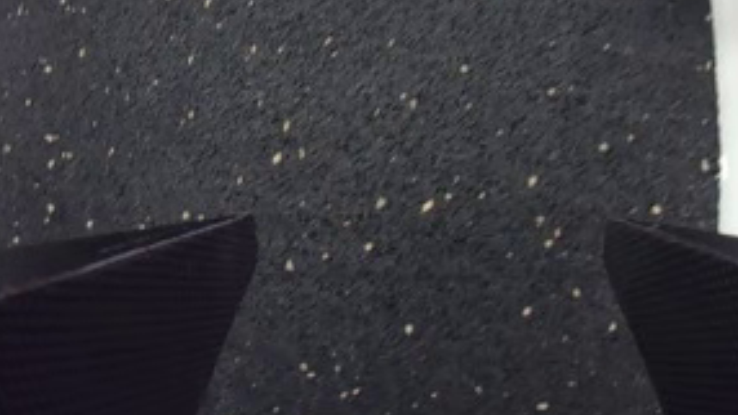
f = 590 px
point (282, 166) distance from viewpoint: 34 cm.
point (504, 140) camera range: 31 cm.
point (661, 372) distance from viewpoint: 8 cm.
range to point (494, 256): 32 cm.
point (705, 199) distance from viewpoint: 29 cm.
measured depth of point (76, 91): 37 cm.
distance from point (282, 166) to point (76, 91): 17 cm.
point (233, 112) observed depth: 35 cm.
